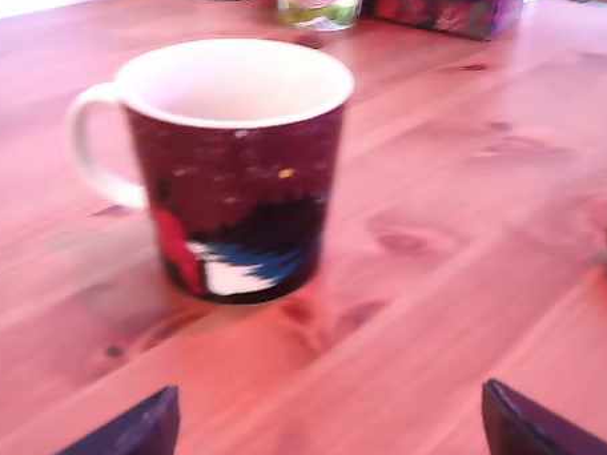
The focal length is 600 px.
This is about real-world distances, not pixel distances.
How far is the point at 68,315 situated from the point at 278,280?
3.17 inches

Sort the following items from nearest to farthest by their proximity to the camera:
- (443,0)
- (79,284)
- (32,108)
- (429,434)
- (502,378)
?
(429,434) < (502,378) < (79,284) < (32,108) < (443,0)

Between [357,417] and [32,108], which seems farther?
[32,108]

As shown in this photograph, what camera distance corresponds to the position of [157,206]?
0.700 feet

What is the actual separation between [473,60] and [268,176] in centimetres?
33.8

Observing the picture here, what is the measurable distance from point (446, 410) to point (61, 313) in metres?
0.145

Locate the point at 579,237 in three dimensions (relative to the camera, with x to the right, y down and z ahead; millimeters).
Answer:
(129, 5, 281)

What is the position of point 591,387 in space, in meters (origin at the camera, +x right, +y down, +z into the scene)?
(0.099, 0.055, 0.205)

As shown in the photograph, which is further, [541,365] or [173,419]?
[541,365]

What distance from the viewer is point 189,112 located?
0.247 m

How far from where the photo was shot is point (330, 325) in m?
0.226

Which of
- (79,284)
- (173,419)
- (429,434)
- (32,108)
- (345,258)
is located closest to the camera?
(173,419)

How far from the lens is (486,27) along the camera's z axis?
0.514 m

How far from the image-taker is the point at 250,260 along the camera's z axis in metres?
0.219

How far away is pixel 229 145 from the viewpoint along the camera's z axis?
18.6 cm

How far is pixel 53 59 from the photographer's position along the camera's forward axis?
1.489 feet

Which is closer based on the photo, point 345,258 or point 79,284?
point 79,284

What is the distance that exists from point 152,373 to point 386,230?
0.422ft

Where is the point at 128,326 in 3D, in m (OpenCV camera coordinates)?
(-0.065, 0.037, 0.222)

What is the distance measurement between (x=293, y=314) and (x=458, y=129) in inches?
7.82

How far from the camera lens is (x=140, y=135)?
196mm

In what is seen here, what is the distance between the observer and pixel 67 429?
184mm

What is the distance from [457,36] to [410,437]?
42.6 cm
